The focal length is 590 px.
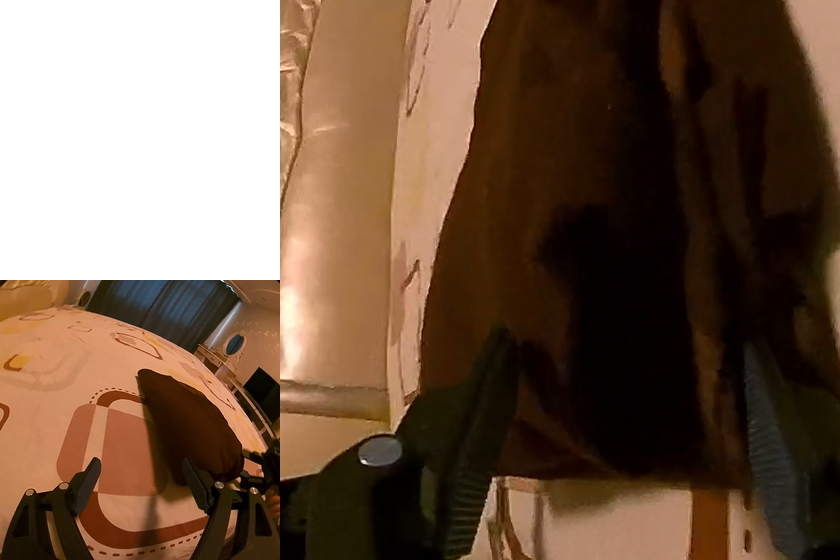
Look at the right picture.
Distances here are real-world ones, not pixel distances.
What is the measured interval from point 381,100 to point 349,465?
1408mm

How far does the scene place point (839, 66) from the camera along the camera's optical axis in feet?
0.35

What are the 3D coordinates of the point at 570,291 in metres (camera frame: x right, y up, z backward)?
(0.003, -0.003, -0.142)

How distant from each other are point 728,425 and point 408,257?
89.3 centimetres

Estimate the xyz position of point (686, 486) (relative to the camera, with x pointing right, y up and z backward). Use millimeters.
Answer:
(35, -62, -162)

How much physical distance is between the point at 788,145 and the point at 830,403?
0.06 meters

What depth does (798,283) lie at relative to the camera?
4.70 inches

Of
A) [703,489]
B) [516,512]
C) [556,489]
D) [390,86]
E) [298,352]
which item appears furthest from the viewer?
[390,86]

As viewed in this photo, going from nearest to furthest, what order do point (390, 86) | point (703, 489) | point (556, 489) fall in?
point (703, 489)
point (556, 489)
point (390, 86)

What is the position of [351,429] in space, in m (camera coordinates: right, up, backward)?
(-0.421, -0.308, -1.107)

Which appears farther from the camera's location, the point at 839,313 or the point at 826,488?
the point at 839,313

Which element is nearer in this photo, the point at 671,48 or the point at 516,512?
the point at 671,48

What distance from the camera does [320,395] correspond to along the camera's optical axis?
1.12 m

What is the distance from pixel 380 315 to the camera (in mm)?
1200

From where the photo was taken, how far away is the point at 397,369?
40.79 inches

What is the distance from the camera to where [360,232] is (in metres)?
1.25

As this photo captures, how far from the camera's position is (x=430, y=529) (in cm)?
7.3

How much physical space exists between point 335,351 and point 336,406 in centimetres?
11.4

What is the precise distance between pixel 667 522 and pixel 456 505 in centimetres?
11.3

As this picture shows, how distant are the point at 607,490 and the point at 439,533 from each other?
0.15m

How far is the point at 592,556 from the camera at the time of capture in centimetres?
22.7

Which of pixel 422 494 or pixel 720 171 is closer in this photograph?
pixel 422 494

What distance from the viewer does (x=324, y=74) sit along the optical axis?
1365 millimetres
